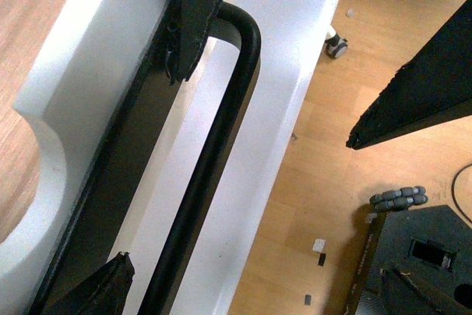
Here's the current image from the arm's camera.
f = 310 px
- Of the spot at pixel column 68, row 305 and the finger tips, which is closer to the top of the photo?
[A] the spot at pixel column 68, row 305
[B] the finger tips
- B
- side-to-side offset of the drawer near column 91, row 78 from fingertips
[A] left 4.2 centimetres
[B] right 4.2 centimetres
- A
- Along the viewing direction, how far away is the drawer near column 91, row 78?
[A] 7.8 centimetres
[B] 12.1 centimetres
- A
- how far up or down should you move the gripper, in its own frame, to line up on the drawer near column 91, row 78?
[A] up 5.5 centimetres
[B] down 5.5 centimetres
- A
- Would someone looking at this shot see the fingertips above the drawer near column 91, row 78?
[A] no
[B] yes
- A
